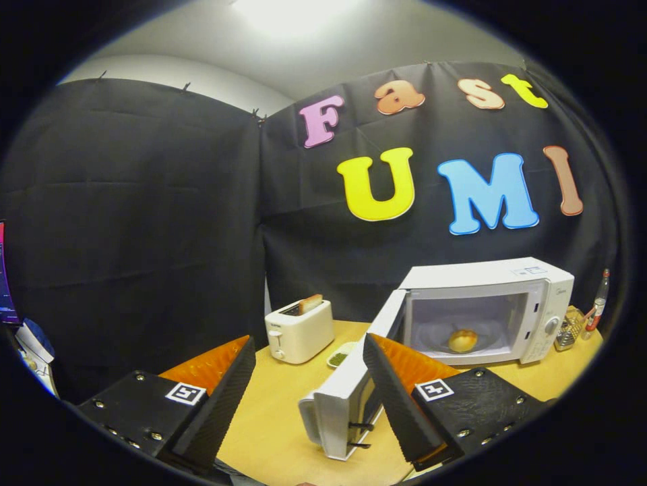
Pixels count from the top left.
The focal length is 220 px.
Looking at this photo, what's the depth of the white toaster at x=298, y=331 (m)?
Approximately 0.484 meters.
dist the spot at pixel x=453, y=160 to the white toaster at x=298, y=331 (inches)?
Roughly 31.4 inches.
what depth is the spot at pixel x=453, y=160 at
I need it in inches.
Its depth is about 25.3 inches.
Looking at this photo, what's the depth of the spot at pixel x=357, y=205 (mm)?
Maybe 842 millimeters.
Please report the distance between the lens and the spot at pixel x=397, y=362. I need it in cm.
That's 10.1 centimeters.
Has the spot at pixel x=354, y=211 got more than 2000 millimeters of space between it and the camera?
No
